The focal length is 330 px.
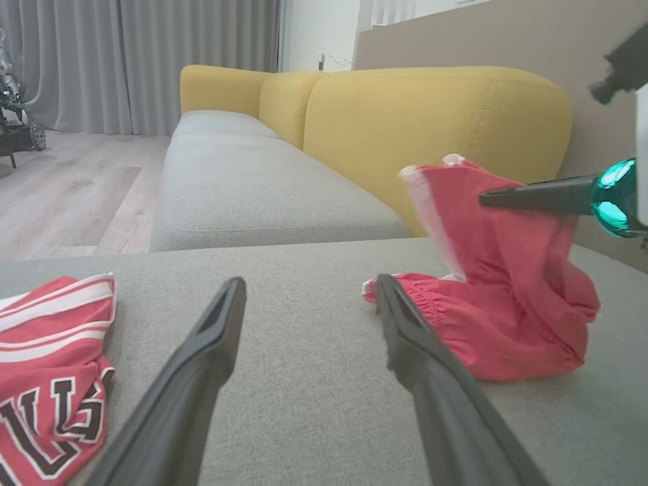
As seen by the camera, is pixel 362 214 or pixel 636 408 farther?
pixel 362 214

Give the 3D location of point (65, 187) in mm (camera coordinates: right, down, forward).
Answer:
(-1335, -283, 1600)

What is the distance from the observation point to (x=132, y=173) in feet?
6.379

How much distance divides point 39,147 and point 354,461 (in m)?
2.936

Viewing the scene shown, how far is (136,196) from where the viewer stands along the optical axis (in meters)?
1.597

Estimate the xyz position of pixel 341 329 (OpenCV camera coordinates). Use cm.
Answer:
(1.5, 8.2, 31.8)

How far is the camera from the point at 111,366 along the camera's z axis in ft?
0.758

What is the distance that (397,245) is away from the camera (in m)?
0.517

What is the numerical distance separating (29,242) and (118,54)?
249.6 centimetres

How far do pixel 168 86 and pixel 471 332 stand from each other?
3.527 m

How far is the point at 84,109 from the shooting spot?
284.6 centimetres

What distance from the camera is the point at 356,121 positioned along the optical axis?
106.7cm

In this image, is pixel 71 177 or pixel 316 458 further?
pixel 71 177

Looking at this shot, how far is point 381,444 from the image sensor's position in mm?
226

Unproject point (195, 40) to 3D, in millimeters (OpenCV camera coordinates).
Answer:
(-1189, -1876, 2907)

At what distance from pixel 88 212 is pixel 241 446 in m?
1.534

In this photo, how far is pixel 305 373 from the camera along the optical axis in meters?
0.266

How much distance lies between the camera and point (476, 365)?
10.58 inches

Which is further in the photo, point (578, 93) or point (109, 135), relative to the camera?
point (109, 135)

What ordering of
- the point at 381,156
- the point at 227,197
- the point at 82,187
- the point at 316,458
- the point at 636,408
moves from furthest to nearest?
the point at 82,187 > the point at 381,156 > the point at 227,197 > the point at 636,408 > the point at 316,458

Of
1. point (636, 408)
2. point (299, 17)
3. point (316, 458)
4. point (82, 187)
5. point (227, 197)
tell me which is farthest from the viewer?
point (299, 17)

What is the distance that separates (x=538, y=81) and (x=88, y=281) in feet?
2.771

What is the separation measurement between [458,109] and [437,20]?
0.699 metres
